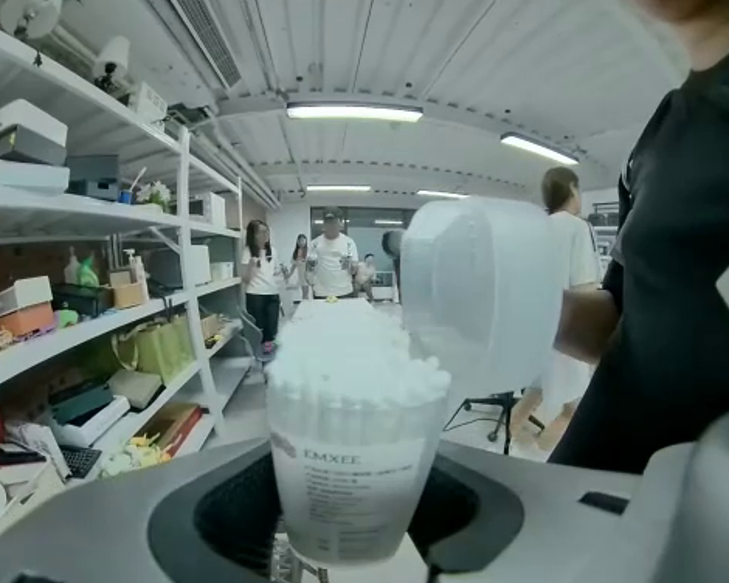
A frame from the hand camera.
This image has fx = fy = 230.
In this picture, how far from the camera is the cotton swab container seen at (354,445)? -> I'd say 51 millimetres.
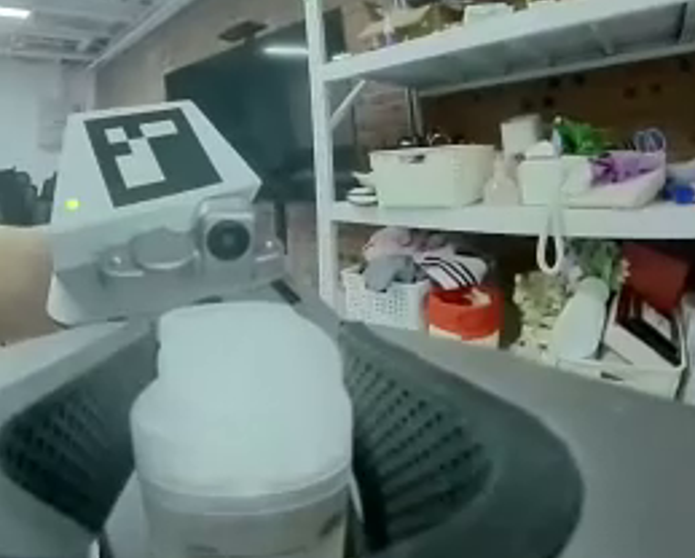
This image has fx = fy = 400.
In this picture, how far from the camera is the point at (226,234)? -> I'd say 162 millimetres.
